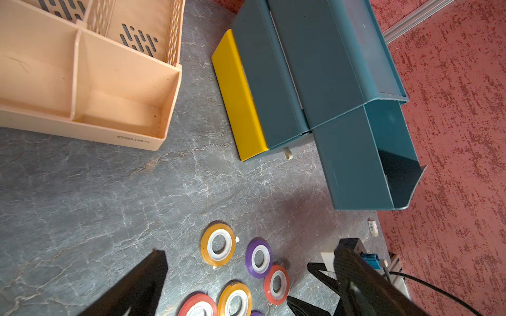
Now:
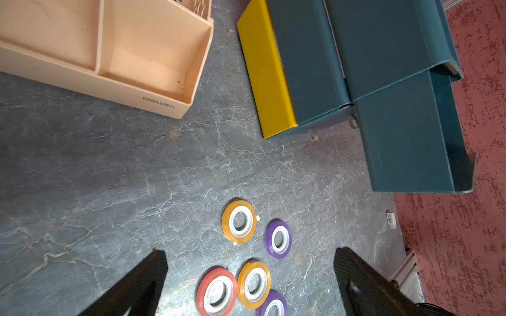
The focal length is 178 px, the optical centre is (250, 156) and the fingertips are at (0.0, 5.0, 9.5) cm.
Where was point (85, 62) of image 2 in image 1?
[61, 109]
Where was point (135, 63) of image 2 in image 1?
[111, 102]
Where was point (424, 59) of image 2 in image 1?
[359, 97]
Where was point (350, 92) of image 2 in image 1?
[308, 121]
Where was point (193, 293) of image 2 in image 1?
out of view
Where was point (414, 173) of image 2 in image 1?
[363, 193]
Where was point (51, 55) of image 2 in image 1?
[27, 106]
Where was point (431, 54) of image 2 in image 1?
[363, 94]
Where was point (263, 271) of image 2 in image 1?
[244, 292]
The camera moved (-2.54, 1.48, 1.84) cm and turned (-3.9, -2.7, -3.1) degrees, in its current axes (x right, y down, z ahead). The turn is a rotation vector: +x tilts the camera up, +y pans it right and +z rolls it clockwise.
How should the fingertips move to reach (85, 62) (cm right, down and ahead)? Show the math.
Match in image 1: (61, 109)
Lens distortion: small, but non-square pixels can throw off triangulation
Estimated depth ≈ 16.0 cm
Right of the camera ≈ -15.0 cm
Down from the camera ≈ -8.0 cm
Offset = (right, down, depth) − fingertips = (-15.0, -8.0, 16.0) − (0.0, 5.0, 9.5) = (-15.0, -13.0, 6.5) cm
Between the fingers? no
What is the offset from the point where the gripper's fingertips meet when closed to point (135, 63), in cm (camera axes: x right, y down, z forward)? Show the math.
Match in image 1: (111, 102)
Lens distortion: small
Without the rotation = (111, 102) rotated by (3.9, 2.7, 3.1) degrees = (124, 83)
Shift in y = 83 − 63 = 20 px
Pixels from centre = 83 − 156 = -73 px
Depth = (focal length × move down − pixels from centre × move ahead) ÷ shift = (178 × 1.48 − (-73) × 1.84) ÷ 20 = (263.44 − (-134.32)) ÷ 20 = 397.76 ÷ 20 = 19.9 cm
Right of the camera ≈ -12.9 cm
Down from the camera ≈ -9.8 cm
Offset = (right, down, depth) − fingertips = (-12.9, -9.8, 19.9) − (0.0, 5.0, 9.5) = (-12.9, -14.8, 10.4) cm
Between the fingers? no
